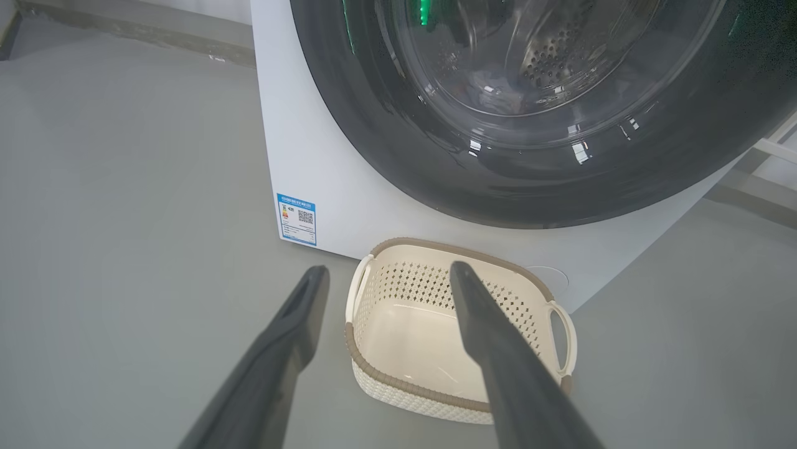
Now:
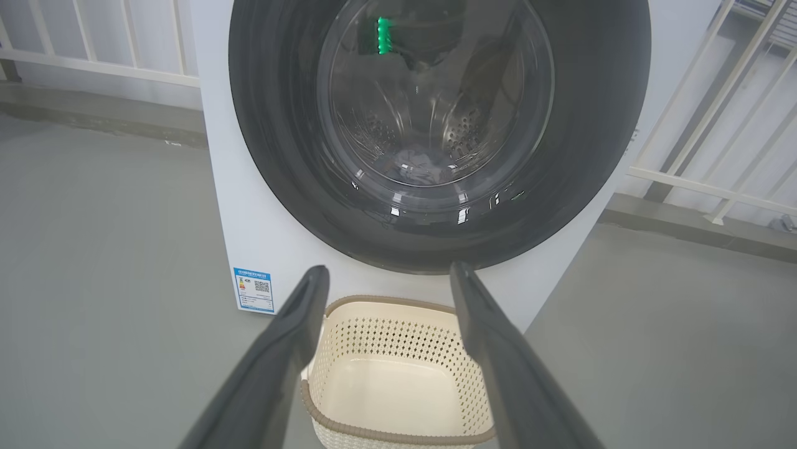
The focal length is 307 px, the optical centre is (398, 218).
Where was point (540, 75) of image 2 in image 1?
out of view
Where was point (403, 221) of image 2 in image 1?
[472, 154]
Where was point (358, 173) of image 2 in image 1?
[428, 88]
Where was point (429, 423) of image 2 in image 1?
[472, 380]
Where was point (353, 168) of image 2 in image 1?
[423, 79]
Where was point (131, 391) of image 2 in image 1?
[173, 308]
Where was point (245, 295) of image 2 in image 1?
[288, 224]
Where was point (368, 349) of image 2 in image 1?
[412, 296]
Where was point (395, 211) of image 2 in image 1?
[464, 140]
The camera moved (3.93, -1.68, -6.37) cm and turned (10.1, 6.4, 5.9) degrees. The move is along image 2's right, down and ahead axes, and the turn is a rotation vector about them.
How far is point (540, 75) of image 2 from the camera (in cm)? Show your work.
In image 1: out of view, so can't triangulate
Depth ≈ 34.7 cm
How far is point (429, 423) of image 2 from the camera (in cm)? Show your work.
In image 1: (472, 380)
Lens distortion: small
Corrected for the turn = (472, 380) rotated by (-10.1, -6.4, -5.9) degrees = (463, 444)
Shift in x = 463 - 429 = 34 px
Pixels from centre = 463 - 398 = 65 px
Depth = (focal length · move right - pixels from centre · move ahead) / shift = (307 · 3.93 - 65 · (-6.37)) / 34 = (1206.51 - (-414.05)) / 34 = 1620.56 / 34 = 47.7 cm
